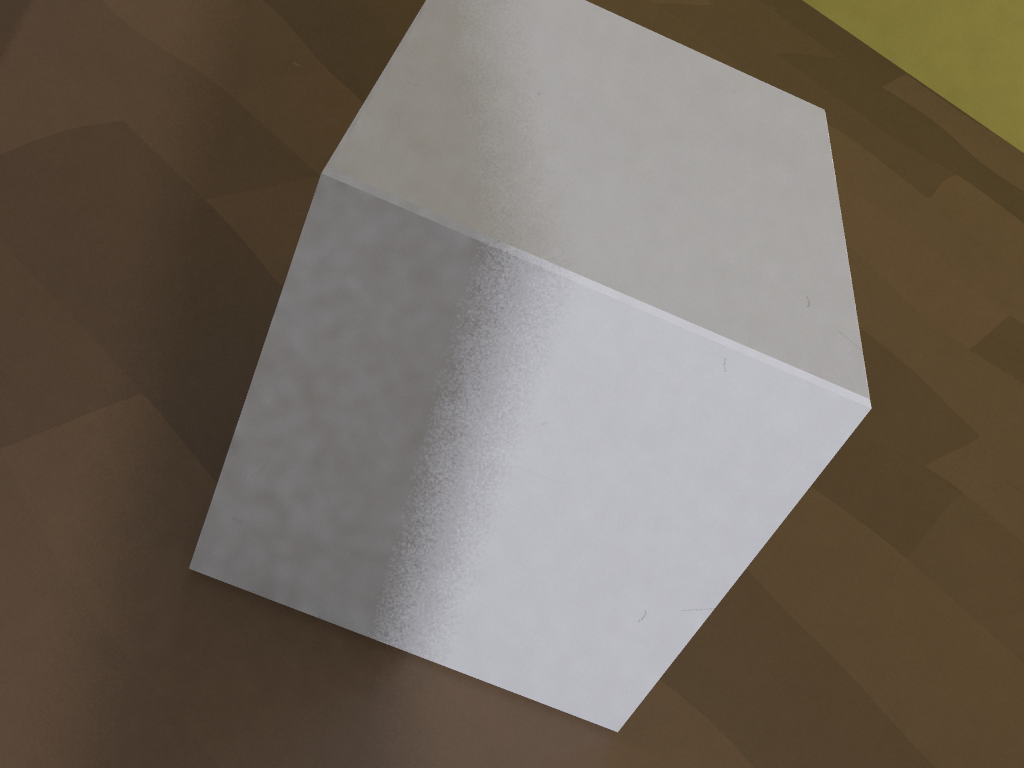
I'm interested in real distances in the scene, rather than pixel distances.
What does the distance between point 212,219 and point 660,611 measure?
154 mm

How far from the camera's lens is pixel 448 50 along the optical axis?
0.664 feet

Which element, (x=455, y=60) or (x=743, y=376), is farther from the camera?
(x=455, y=60)

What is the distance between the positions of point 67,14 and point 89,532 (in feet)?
0.612

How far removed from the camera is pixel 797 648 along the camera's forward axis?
10.17 inches

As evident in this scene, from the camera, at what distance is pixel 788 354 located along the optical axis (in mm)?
171

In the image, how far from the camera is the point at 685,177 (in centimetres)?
20.1

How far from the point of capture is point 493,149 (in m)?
0.183

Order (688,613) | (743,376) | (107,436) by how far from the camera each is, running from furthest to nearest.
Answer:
(107,436)
(688,613)
(743,376)

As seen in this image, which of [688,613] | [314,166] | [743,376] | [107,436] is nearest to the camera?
[743,376]

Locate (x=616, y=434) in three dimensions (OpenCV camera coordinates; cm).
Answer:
(1.6, 0.8, 18.0)

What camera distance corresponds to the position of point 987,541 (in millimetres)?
317

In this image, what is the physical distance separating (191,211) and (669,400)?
0.524 ft

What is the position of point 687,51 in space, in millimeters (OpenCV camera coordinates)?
(36, -68, 246)

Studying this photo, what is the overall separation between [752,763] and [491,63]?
14.0 cm

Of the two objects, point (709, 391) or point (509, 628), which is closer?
point (709, 391)

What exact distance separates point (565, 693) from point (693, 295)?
0.275 feet

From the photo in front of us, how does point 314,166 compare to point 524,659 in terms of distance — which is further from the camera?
point 314,166

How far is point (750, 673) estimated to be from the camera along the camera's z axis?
247 mm

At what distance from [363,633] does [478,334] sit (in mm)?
71

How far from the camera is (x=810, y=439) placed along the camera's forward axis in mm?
175

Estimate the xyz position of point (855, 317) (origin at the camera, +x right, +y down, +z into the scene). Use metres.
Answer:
(0.054, -0.010, 0.187)

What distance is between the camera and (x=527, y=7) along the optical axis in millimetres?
230
